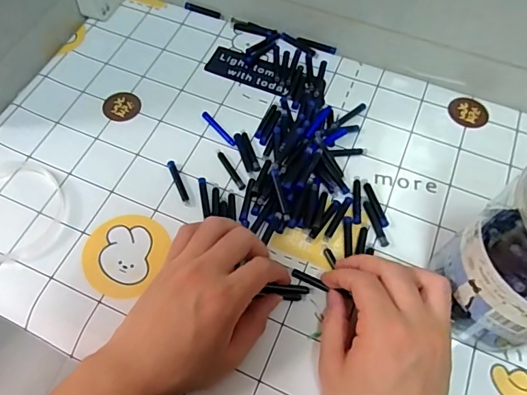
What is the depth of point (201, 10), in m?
0.551
